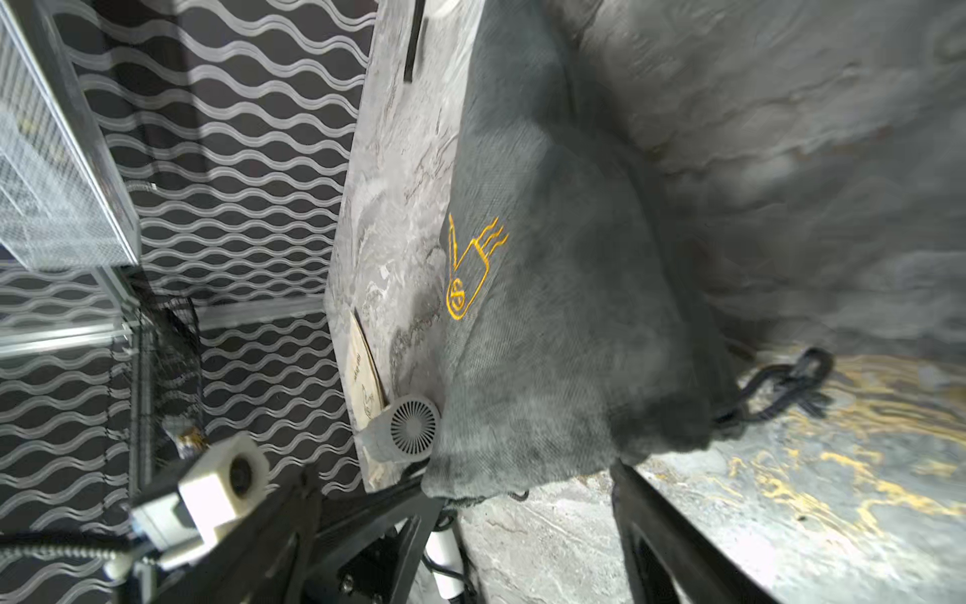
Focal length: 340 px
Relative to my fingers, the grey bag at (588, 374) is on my right.
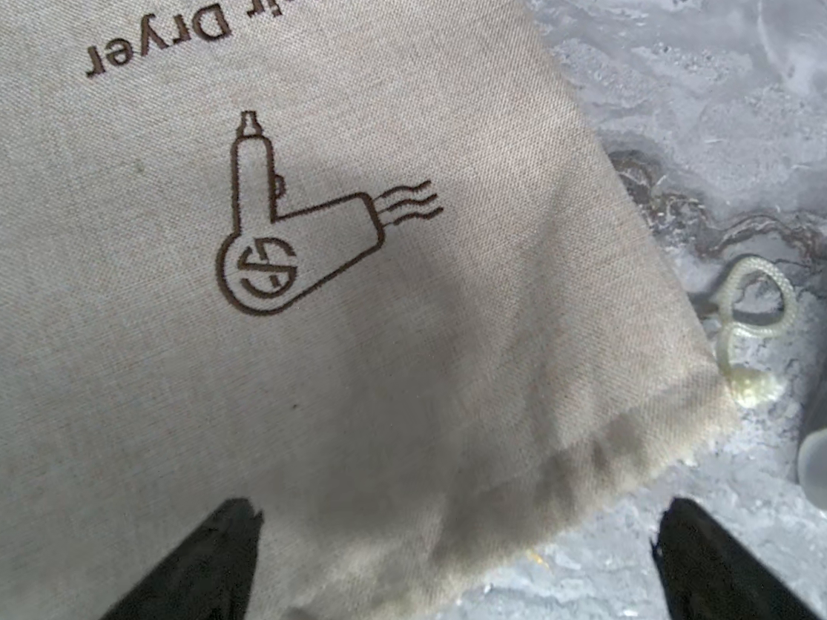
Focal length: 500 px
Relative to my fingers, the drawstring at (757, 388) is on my right.
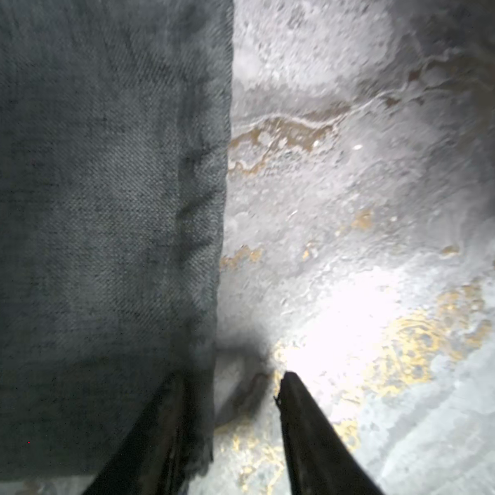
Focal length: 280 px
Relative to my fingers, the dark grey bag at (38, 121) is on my left.
